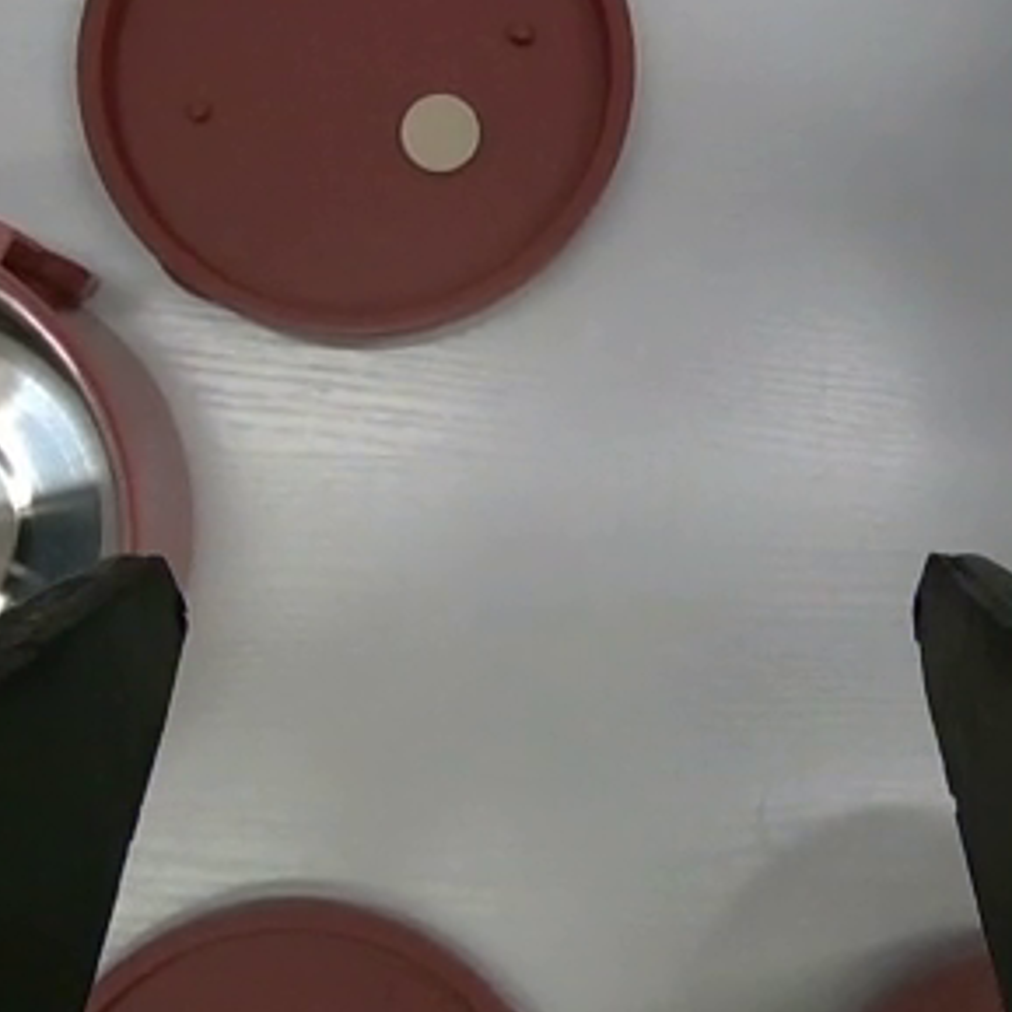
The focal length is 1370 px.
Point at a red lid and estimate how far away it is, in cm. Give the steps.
Pixel: (358, 40)
Edge pixels: (82, 70), (632, 70)
Size in the image = 632 - 82 = 550 px
True size ≈ 14.3 cm
Depth = focal length * true size / size in the image = 1370 * 14.3 / 550 = 35.6 cm
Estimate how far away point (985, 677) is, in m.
0.128
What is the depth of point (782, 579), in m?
0.379
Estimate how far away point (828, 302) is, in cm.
38.3
